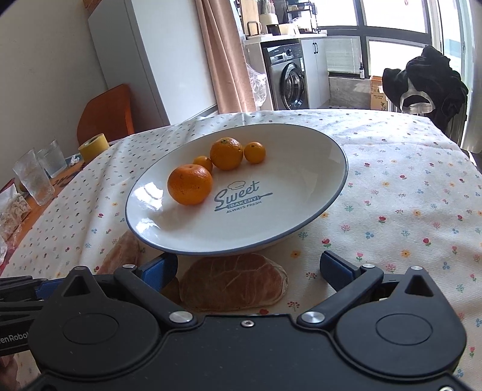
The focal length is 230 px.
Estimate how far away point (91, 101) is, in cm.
98.0
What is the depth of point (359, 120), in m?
0.327
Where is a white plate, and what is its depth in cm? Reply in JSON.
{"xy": [276, 196], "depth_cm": 20.7}
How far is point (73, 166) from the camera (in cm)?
50.1
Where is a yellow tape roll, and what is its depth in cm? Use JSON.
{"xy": [98, 144], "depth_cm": 44.6}
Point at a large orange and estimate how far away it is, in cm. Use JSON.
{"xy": [189, 183], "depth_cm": 20.1}
